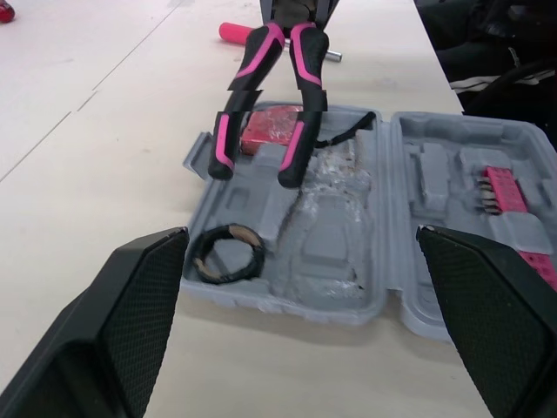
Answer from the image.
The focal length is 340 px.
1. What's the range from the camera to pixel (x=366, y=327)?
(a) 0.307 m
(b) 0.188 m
b
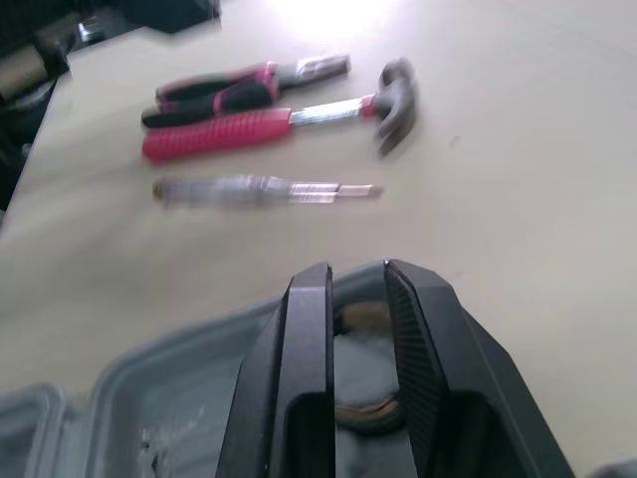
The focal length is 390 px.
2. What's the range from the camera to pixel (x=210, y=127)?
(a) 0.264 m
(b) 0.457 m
a
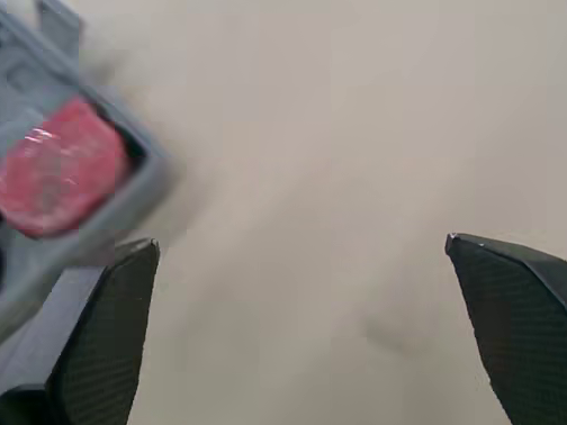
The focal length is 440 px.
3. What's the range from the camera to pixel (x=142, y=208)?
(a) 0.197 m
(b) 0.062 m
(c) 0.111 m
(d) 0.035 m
a
